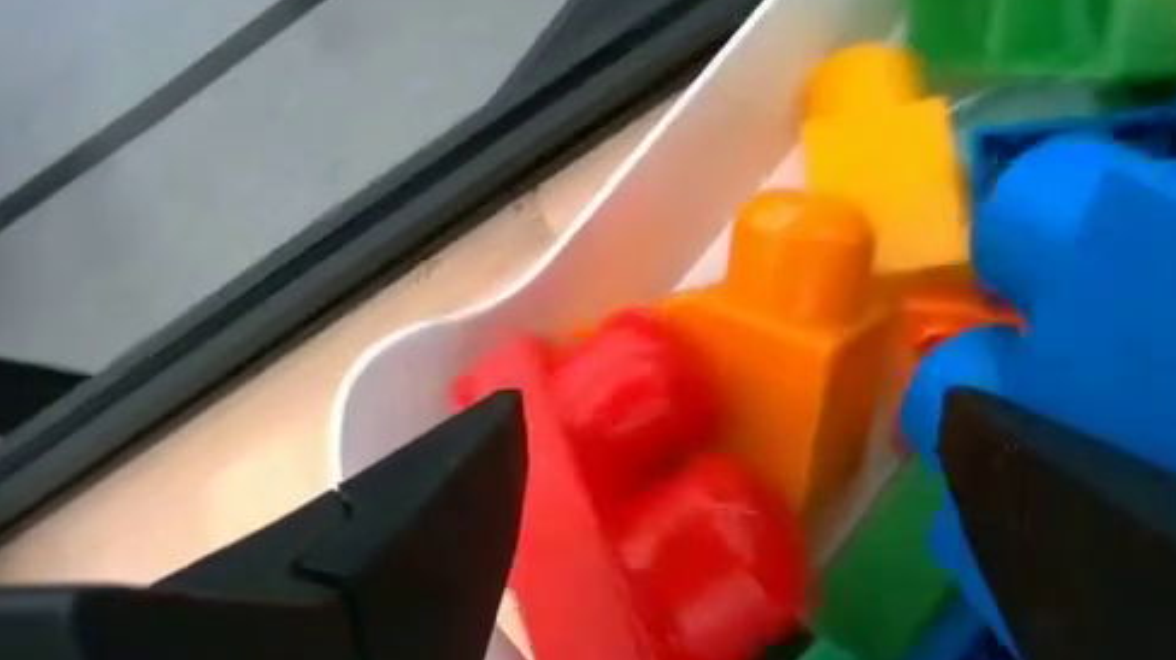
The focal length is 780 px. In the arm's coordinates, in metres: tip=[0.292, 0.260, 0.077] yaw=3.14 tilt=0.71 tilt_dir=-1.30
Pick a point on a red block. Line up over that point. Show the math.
Red block: pixel (651, 473)
Going straight down, the gripper lands at: (751, 437)
Gap right in the image ≈ -0.017 m
Gap up in the image ≈ -0.006 m
Image right, in the arm's axes = (cos(yaw), sin(yaw)) = (cos(3.14), sin(3.14)) = (-1.000, 0.002)
Image up, in the arm's axes = (-sin(yaw), cos(yaw)) = (-0.002, -1.000)
Move = gap right × image right + gap up × image up = -0.017 × (-1.000, 0.002) + (-0.006) × (-0.002, -1.000) = (0.017, 0.006) m
New position = tip + move = (0.292, 0.260) + (0.017, 0.006) = (0.309, 0.266) m
Length of the move = √(0.017² + 0.006²) = 0.018 m
Lined up before the move (within 0.02 m)? 0.018 < 0.02, so yes
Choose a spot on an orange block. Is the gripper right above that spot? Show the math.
Orange block: pixel (808, 328)
Going straight down, the gripper lands at: (751, 437)
Gap right in the image ≈ 0.011 m
Gap up in the image ≈ 0.016 m
Image right, in the arm's axes = (cos(yaw), sin(yaw)) = (cos(3.14), sin(3.14)) = (-1.000, 0.002)
Image up, in the arm's axes = (-sin(yaw), cos(yaw)) = (-0.002, -1.000)
Move = gap right × image right + gap up × image up = 0.011 × (-1.000, 0.002) + 0.016 × (-0.002, -1.000) = (-0.011, -0.016) m
New position = tip + move = (0.292, 0.260) + (-0.011, -0.016) = (0.281, 0.244) m
Length of the move = √((-0.011)² + (-0.016)²) = 0.019 m
Lined up (within 0.02 m)? 0.019 < 0.02, so yes
